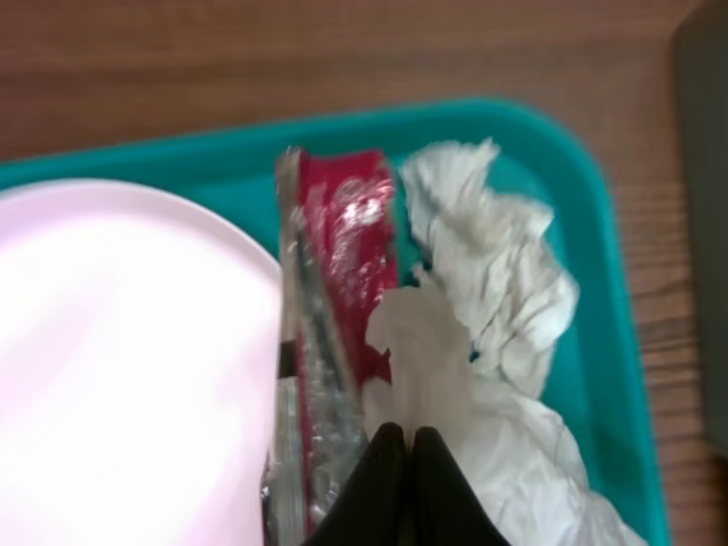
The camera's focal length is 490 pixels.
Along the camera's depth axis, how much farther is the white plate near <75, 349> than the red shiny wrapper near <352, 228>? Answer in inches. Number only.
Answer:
1.8
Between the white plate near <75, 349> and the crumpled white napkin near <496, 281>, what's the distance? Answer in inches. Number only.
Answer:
6.1
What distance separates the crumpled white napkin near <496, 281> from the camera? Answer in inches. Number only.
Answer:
6.3
